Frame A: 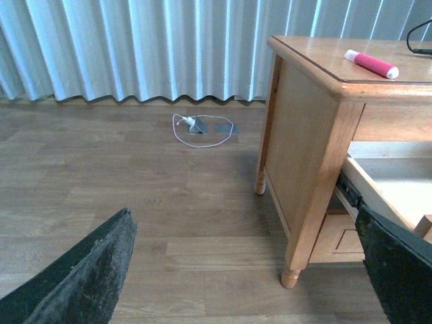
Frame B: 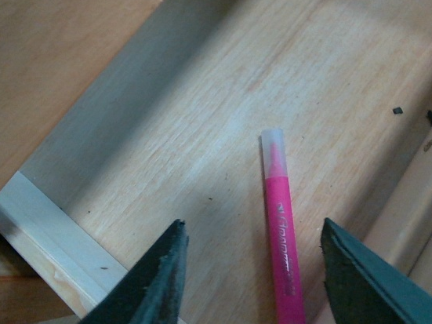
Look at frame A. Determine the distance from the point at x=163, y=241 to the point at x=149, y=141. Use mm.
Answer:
Close to 584 mm.
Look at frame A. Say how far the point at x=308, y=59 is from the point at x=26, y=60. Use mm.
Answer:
Roughly 1531 mm.
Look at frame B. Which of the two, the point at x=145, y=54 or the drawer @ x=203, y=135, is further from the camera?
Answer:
That would be the point at x=145, y=54.
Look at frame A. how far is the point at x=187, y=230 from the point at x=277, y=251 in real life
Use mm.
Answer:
Best guess: 268 mm.
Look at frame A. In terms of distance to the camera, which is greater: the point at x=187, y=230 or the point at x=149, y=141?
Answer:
That would be the point at x=149, y=141.
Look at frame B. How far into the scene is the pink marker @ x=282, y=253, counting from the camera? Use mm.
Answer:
The pink marker @ x=282, y=253 sits about 193 mm away.
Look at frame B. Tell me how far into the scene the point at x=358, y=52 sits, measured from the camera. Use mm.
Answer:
About 243 mm from the camera.
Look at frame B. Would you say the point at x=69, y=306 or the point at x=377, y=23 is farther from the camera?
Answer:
The point at x=377, y=23 is the more distant one.
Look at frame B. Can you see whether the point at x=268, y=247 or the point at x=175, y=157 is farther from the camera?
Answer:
The more distant is the point at x=175, y=157.
